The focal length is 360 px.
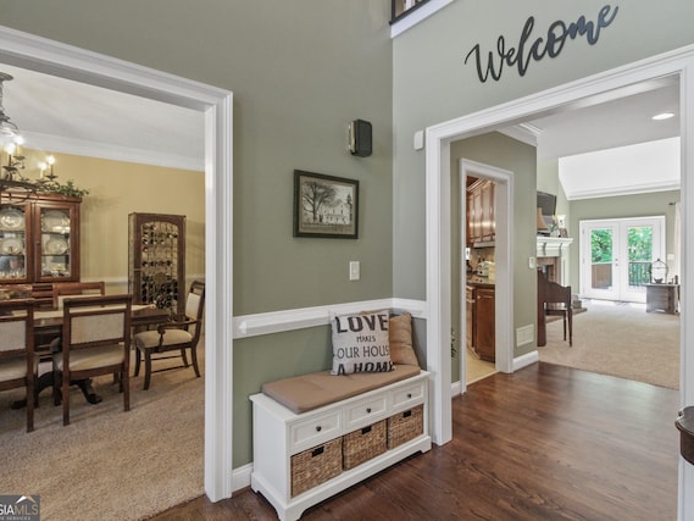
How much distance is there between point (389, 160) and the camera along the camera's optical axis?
287cm

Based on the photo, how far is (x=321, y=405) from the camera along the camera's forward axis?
1947 mm

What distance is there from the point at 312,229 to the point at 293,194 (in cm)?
27

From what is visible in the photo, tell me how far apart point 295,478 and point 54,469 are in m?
1.60

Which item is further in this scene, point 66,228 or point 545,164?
point 545,164

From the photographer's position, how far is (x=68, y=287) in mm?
4215

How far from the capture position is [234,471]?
2089 mm

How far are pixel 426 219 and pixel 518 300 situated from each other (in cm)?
228

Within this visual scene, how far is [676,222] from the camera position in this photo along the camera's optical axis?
8157 mm

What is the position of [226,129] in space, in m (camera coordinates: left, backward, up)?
(0.67, -2.03, 0.73)

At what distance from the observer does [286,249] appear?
2.32m

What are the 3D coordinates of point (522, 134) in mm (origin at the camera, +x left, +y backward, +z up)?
(-2009, -4117, 1436)

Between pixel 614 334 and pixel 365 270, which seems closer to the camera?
pixel 365 270

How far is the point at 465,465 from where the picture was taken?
90.7 inches

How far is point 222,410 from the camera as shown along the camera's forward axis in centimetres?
204

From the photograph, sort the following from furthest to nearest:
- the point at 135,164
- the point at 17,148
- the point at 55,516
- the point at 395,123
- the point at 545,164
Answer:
the point at 545,164 > the point at 135,164 > the point at 17,148 > the point at 395,123 > the point at 55,516

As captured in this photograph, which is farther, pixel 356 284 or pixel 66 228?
pixel 66 228

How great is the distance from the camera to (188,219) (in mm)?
5865

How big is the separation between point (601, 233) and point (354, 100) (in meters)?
9.52

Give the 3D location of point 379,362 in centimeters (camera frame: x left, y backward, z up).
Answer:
(-22, -237, -67)

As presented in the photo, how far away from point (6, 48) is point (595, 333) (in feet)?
23.8

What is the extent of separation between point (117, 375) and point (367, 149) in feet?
11.1

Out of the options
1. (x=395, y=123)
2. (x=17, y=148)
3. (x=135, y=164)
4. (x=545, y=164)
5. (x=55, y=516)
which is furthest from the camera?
(x=545, y=164)
